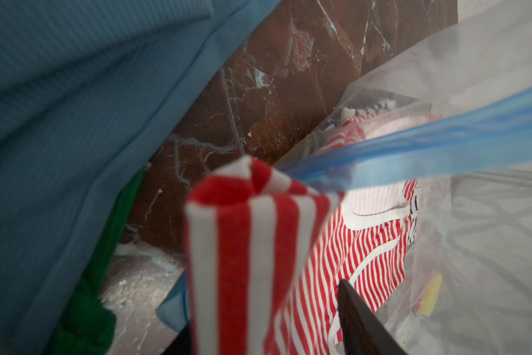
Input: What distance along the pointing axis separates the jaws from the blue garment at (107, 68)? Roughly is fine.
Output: Approx. 1 cm.
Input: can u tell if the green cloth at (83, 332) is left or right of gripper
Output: Left.
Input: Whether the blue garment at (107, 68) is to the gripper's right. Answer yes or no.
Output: No.
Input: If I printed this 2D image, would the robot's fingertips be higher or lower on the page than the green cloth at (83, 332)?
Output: Higher.
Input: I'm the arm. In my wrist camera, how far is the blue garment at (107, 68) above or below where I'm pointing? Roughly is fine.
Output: Up 9 cm.
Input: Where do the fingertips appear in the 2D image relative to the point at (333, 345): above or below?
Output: Above.
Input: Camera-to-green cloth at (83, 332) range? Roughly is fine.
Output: Approx. 7 cm.
